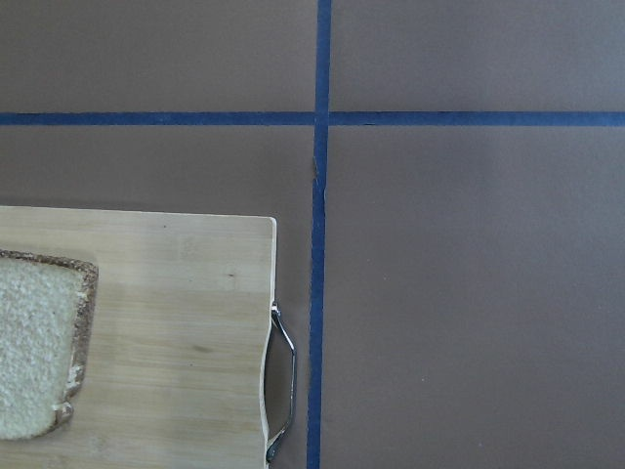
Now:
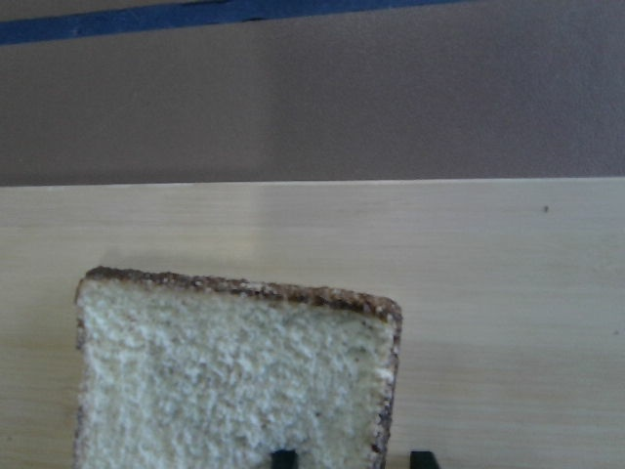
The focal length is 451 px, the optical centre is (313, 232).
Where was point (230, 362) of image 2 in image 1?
[17, 289]
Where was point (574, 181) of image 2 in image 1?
[178, 214]
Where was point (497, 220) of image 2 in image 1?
[144, 230]
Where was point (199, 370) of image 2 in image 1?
[3, 292]
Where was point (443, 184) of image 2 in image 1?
[123, 213]
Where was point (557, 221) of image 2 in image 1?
[169, 232]
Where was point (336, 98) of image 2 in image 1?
[85, 169]
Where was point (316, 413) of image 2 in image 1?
[53, 312]
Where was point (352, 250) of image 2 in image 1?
[82, 242]
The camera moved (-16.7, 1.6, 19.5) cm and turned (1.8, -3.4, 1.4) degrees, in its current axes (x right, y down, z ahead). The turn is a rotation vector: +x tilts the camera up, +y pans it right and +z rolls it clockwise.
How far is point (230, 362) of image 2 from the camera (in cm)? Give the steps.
Match in image 1: (17, 289)
Lens distortion: small
With the camera's turn undone = (17, 289) rotated by (-1.8, 3.4, -1.4) degrees = (54, 308)
Parallax in x = 54 - 230 = -176 px
Pixels from centre = 54 - 313 = -259 px
Depth = (focal length × move right - pixels from centre × move ahead) / parallax = (451 × (-16.7) - (-259) × 19.5) / (-176) = (-7531.7 - (-5050.5)) / (-176) = -2481.2 / (-176) = 14.1 cm
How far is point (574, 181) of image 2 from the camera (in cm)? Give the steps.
Match in image 1: (178, 214)
Lens distortion: small
With the camera's turn undone = (178, 214) rotated by (-1.8, 3.4, -1.4) degrees = (207, 231)
Parallax in x = 207 - 574 = -367 px
Pixels from centre = 207 - 313 = -106 px
Depth = (focal length × move right - pixels from centre × move ahead) / parallax = (451 × (-16.7) - (-106) × 19.5) / (-367) = (-7531.7 - (-2067)) / (-367) = -5464.7 / (-367) = 14.9 cm
